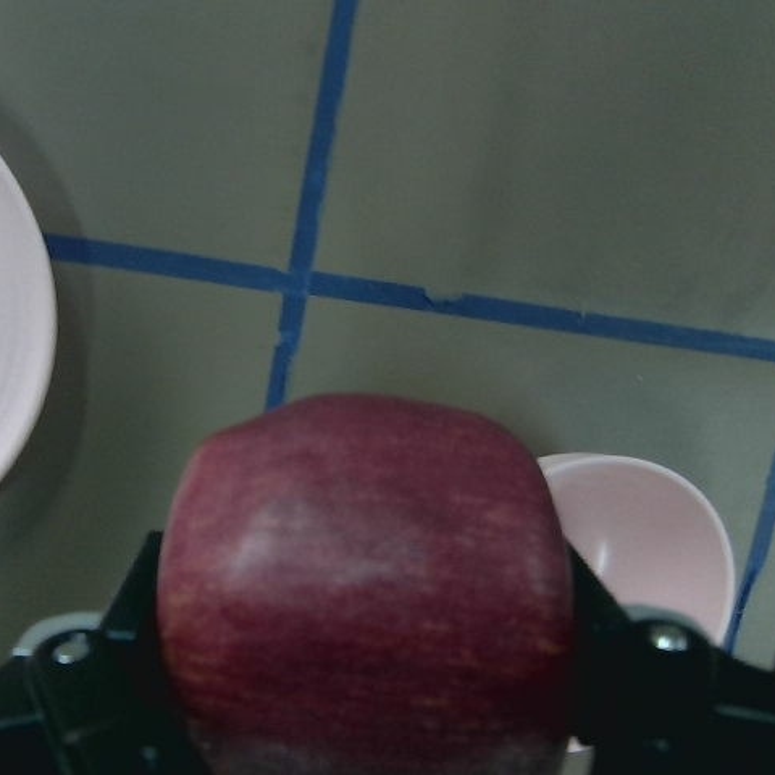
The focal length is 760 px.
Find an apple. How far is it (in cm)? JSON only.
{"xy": [365, 593], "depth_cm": 11.7}
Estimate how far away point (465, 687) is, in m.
0.115
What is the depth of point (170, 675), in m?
0.121
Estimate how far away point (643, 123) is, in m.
0.316
